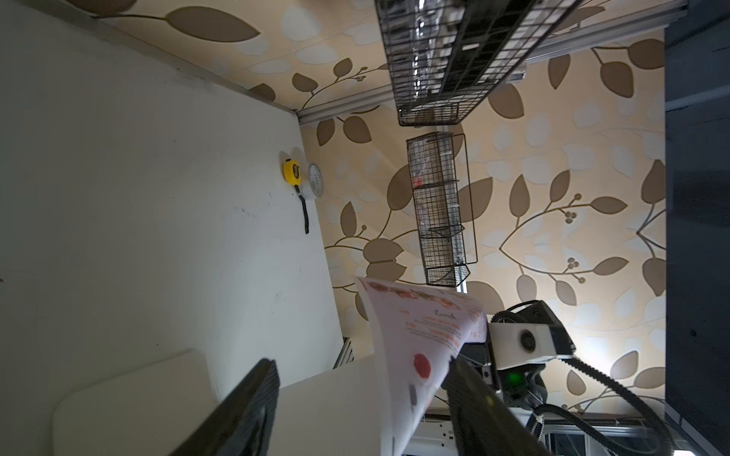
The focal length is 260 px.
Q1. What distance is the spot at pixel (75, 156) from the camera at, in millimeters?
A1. 257

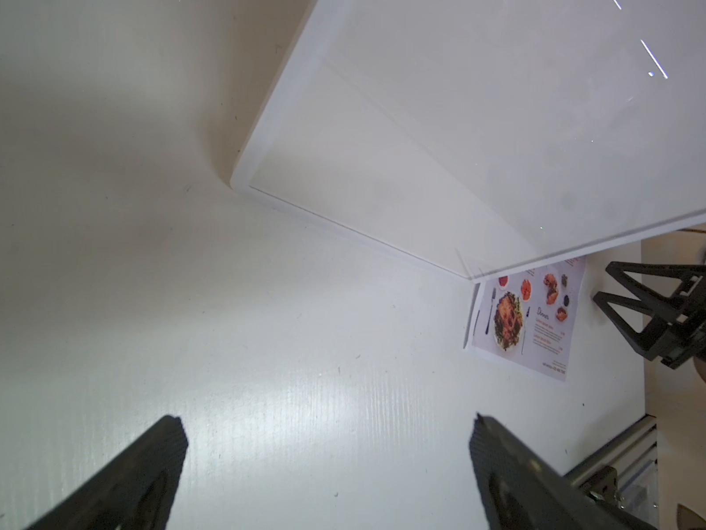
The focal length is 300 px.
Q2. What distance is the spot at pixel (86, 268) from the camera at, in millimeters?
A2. 138

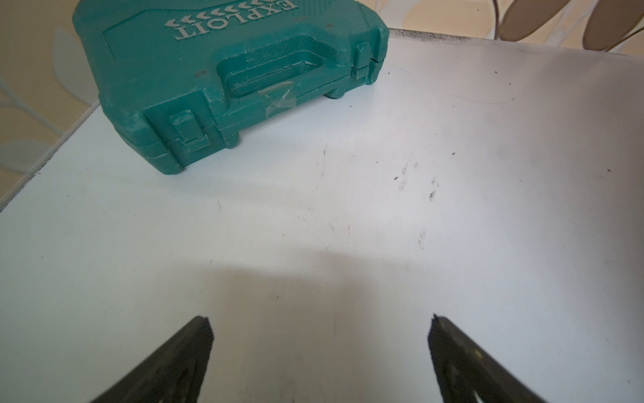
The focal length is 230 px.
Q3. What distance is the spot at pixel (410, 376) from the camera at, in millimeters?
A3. 123

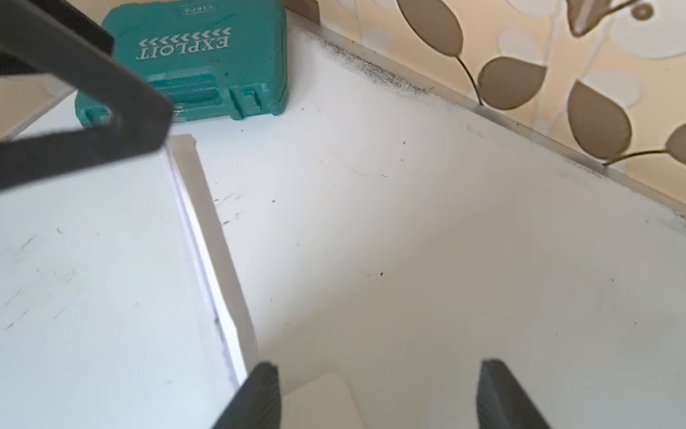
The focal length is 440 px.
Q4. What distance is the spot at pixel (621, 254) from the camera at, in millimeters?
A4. 431

